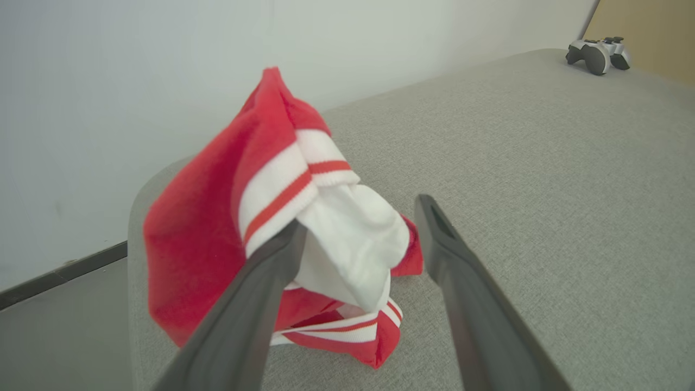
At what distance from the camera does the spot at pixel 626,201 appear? Approximately 0.260 metres
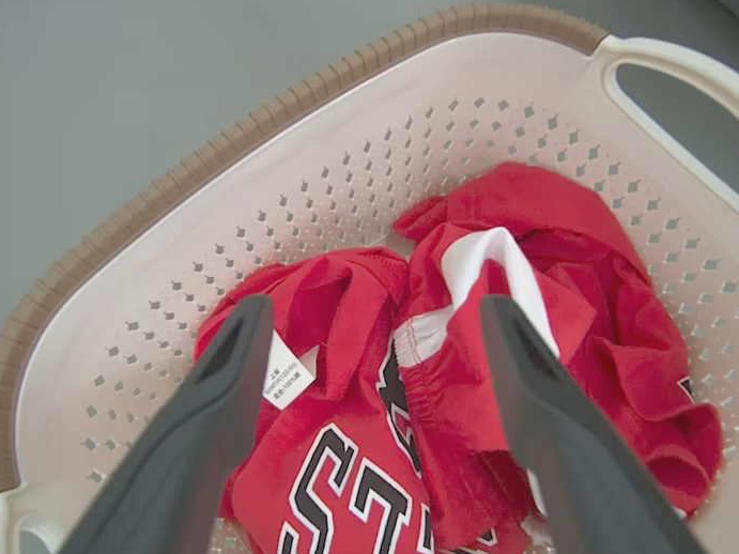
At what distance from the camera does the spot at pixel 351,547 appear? Approximately 0.212 metres
